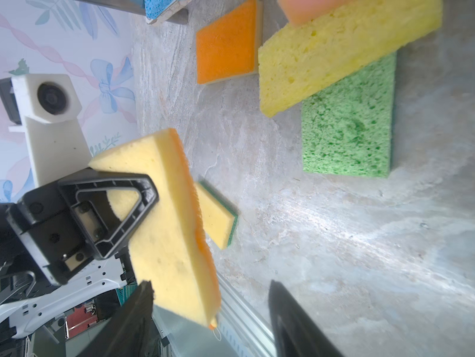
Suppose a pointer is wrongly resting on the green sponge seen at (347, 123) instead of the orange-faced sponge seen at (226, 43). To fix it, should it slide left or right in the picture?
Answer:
left
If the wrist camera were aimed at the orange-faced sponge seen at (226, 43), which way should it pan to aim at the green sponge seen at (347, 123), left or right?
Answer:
right
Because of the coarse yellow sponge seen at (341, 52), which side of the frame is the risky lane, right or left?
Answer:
right
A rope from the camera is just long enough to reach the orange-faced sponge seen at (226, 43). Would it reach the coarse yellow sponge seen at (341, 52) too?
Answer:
yes
